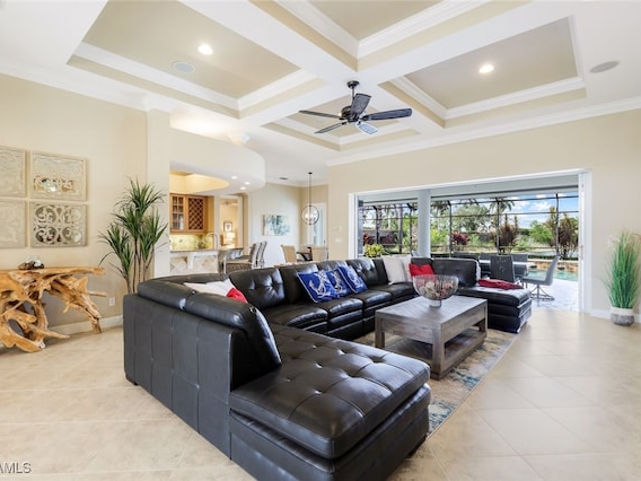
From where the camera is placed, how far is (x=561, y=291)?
7479mm

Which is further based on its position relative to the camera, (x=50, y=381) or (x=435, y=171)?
(x=435, y=171)

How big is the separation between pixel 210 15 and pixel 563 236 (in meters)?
10.1

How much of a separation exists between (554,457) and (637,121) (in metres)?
5.06

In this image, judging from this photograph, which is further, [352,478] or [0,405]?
[0,405]

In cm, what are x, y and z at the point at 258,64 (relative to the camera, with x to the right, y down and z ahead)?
(-78, -222, 404)

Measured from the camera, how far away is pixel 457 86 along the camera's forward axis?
4.68 metres

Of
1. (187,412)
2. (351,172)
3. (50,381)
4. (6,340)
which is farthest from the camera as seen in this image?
(351,172)

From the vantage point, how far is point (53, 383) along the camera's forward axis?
8.54 feet

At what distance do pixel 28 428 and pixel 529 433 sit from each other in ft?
10.3

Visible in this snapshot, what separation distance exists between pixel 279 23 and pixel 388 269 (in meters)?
3.66

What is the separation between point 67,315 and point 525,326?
5943 mm

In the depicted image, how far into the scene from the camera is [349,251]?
7.79m

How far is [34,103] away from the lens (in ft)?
12.1

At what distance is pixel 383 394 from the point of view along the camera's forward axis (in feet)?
4.96

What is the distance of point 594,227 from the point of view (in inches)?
194

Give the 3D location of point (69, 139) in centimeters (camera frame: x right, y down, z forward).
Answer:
(-314, -126, 394)

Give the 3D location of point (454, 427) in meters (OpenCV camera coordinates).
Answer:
(0.84, 1.18, 2.05)

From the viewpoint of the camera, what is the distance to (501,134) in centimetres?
564

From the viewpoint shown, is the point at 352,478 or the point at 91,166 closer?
the point at 352,478

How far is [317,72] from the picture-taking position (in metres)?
3.69

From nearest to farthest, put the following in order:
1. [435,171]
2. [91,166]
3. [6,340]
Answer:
[6,340], [91,166], [435,171]

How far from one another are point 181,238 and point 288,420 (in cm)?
932
